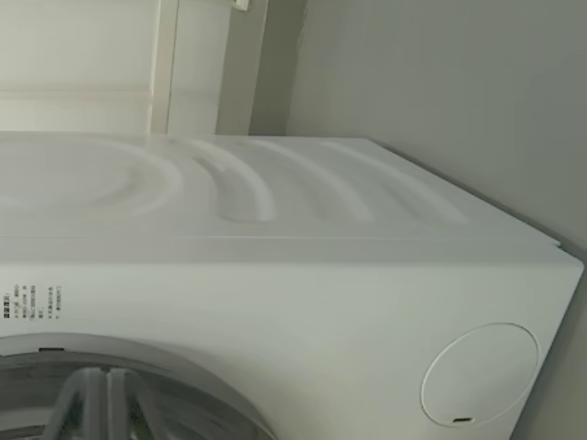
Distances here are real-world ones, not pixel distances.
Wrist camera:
- Kindly provide the distance between the spot at (0,69) and the spot at (142,0). Round it.
- 27 centimeters
- How far does the camera sit from the spot at (34,375)? Round it.
- 40 centimeters
- Estimate the camera's range to the spot at (478,25). Round it.
- 74 centimeters
